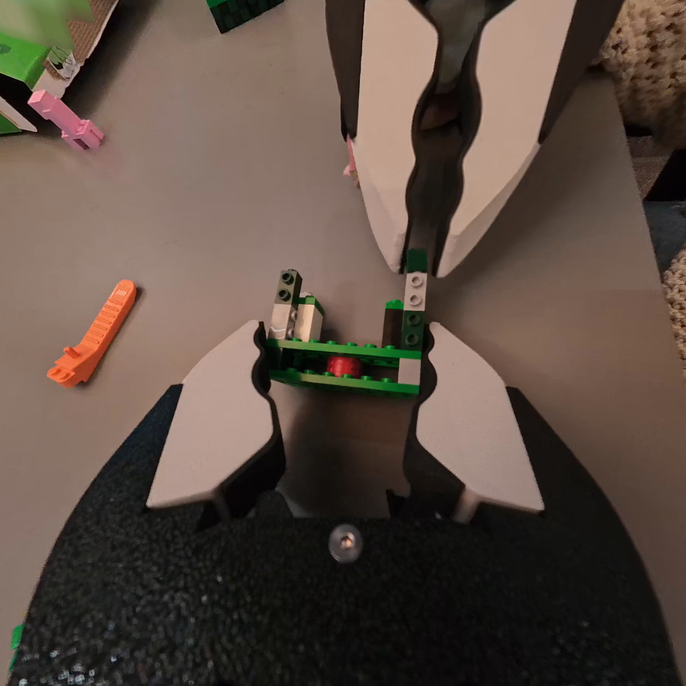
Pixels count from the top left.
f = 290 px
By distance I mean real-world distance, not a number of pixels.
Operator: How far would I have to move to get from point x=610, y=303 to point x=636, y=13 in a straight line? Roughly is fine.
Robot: About 0.16m.
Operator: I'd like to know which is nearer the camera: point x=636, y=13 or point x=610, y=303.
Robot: Point x=610, y=303.
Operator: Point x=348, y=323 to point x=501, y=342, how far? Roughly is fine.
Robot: About 0.08m.
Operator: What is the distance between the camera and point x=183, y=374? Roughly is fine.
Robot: About 0.17m.
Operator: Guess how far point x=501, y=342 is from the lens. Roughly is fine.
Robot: About 0.14m.
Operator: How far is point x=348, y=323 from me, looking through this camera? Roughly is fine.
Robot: About 0.16m.
